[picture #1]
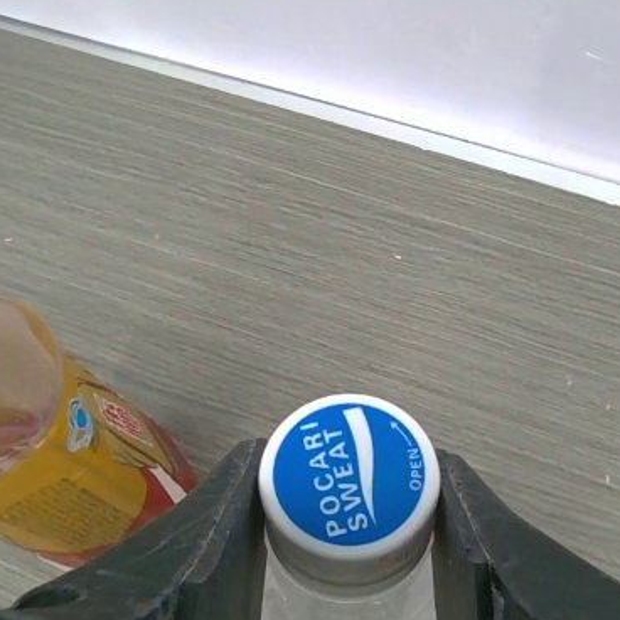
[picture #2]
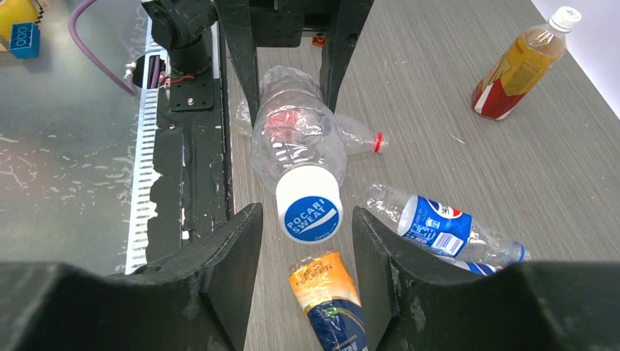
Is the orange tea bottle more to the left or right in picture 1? Left.
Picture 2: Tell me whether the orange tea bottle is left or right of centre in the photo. Right.
